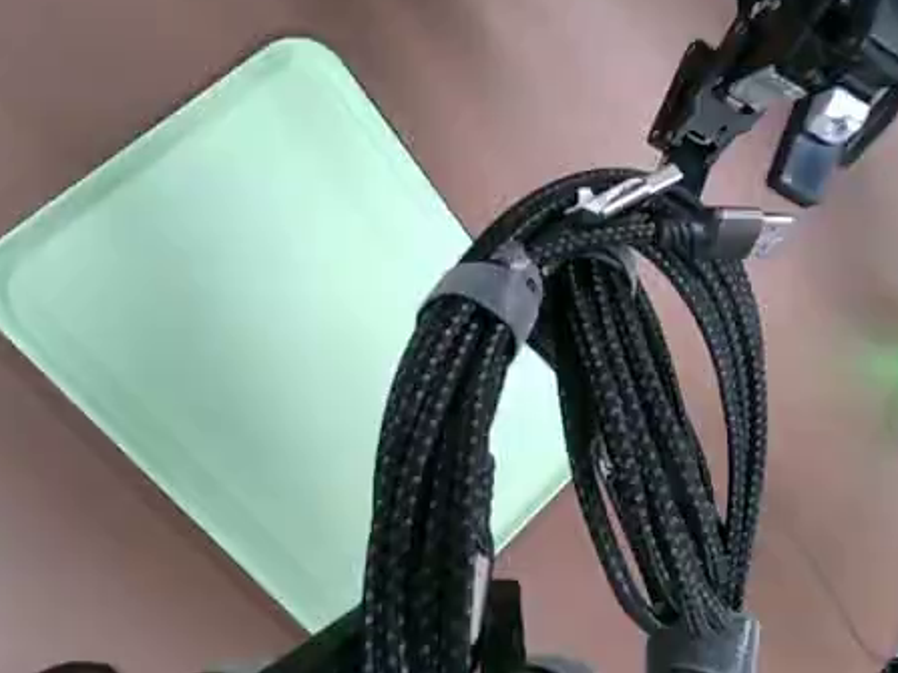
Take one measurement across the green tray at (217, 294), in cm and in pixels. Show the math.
Real span ≈ 27.2 cm
Opposite edges: (136, 462), (422, 175)
Span in the image = √((422 - 136)² + (462 - 175)²) = 405 px
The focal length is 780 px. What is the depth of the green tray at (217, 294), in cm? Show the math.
Depth = focal length × real span / span in the image = 780 × 27.2 / 405 = 52.4 cm
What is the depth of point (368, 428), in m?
0.555
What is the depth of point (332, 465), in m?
0.547
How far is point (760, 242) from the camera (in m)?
0.188
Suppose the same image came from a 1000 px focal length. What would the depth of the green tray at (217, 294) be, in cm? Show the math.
Depth = focal length × real span / span in the image = 1000 × 27.2 / 405 = 67.2 cm
